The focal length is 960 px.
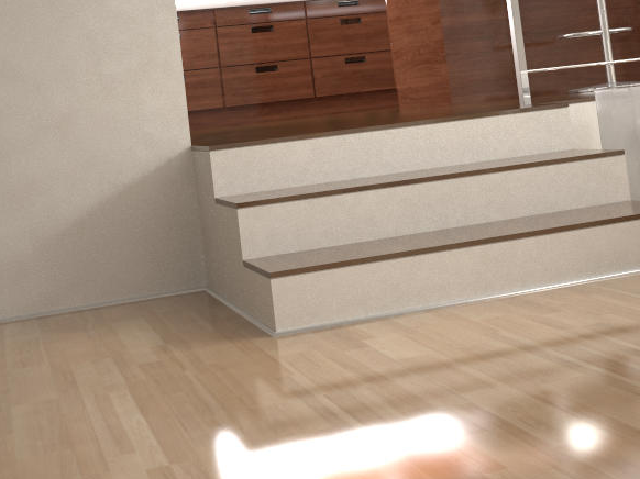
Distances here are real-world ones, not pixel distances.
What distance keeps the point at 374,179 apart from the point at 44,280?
1.04 m

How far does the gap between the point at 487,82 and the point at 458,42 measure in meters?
0.25

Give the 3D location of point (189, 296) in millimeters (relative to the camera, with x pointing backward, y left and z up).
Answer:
(-3002, 399, -170)

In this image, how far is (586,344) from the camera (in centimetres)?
207

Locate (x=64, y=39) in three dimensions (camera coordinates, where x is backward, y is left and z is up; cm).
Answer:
(-286, 78, 61)

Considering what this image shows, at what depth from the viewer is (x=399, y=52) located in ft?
17.0

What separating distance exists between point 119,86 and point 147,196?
0.35 metres

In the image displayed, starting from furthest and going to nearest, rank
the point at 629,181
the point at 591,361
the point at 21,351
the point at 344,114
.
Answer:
the point at 344,114, the point at 629,181, the point at 21,351, the point at 591,361

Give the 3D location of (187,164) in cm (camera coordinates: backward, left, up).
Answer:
(-303, 42, 23)

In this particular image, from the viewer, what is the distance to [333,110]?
6.35 metres

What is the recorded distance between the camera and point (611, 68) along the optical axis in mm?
4518

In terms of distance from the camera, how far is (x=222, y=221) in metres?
2.76

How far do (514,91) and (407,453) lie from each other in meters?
3.53

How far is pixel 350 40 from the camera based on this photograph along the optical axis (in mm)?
6303

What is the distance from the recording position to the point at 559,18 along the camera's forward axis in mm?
4880

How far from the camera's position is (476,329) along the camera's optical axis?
2.27m

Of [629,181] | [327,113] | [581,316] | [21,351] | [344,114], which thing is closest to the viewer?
[581,316]

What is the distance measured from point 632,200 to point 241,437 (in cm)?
171

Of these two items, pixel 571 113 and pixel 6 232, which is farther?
pixel 571 113

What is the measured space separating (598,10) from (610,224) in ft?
7.04

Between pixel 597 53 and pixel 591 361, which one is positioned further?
pixel 597 53

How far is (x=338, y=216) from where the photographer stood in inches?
105

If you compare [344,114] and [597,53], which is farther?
[344,114]
